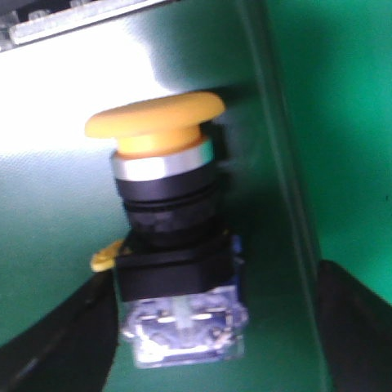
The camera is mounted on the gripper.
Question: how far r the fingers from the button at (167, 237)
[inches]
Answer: 0.9 inches

